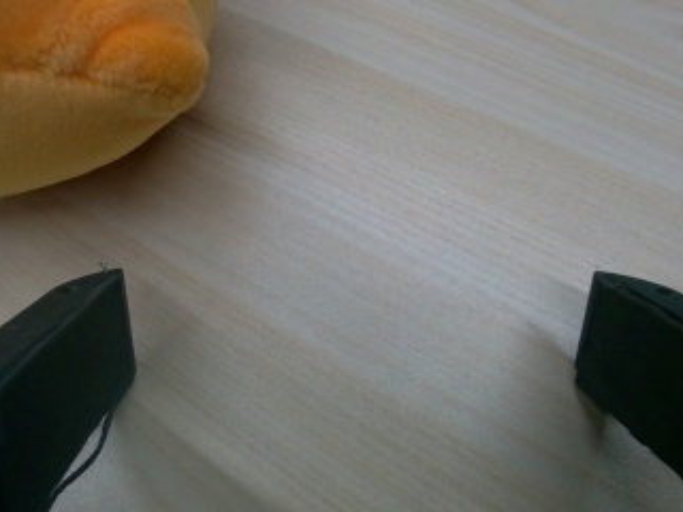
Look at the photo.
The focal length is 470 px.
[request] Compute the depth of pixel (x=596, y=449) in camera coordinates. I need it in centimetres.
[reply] Its depth is about 9.4cm.
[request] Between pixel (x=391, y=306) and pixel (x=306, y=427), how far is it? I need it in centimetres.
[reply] Just about 3.2cm.
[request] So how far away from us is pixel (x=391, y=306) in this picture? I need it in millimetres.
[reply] 104mm from the camera.
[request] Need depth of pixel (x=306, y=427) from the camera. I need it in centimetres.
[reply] Maybe 9.1cm.
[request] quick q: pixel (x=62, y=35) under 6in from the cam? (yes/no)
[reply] Yes.
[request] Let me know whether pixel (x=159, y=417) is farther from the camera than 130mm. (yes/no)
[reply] No.
